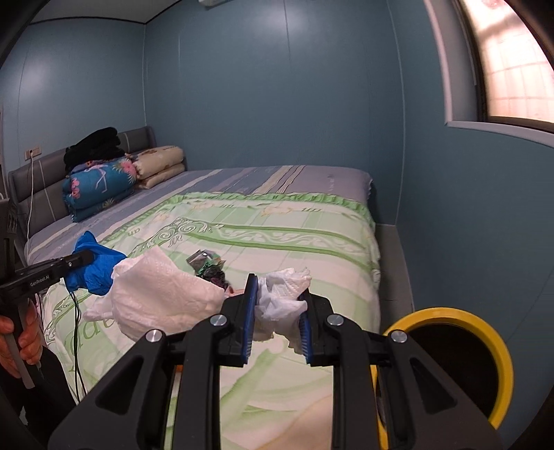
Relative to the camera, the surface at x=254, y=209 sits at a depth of 0.77 meters.
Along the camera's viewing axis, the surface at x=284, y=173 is 1.47 meters out.
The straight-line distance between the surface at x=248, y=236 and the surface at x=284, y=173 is 0.96 meters.
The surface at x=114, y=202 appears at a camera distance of 1.31 meters.
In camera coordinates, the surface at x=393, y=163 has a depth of 1.40 meters.
